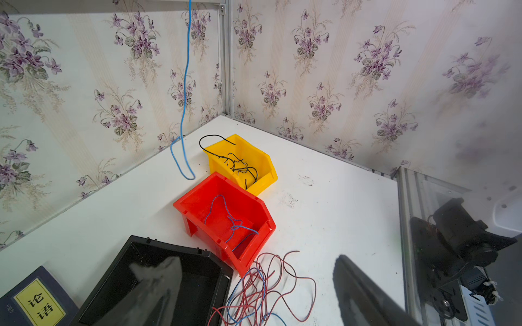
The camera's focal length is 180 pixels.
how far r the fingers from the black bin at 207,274 It's 11.5 inches.
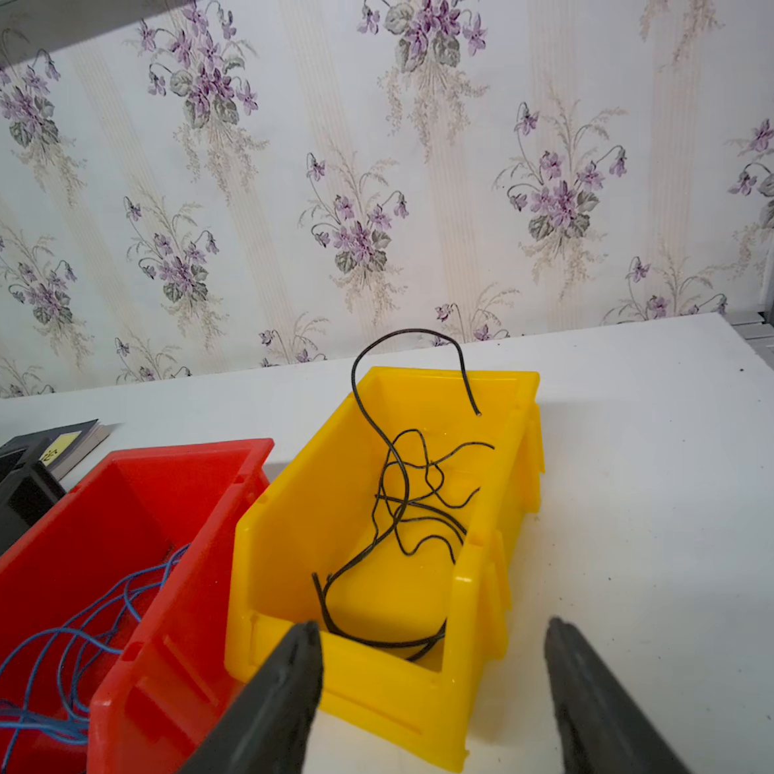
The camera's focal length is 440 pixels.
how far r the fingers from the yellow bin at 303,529 It's 6.2 inches.
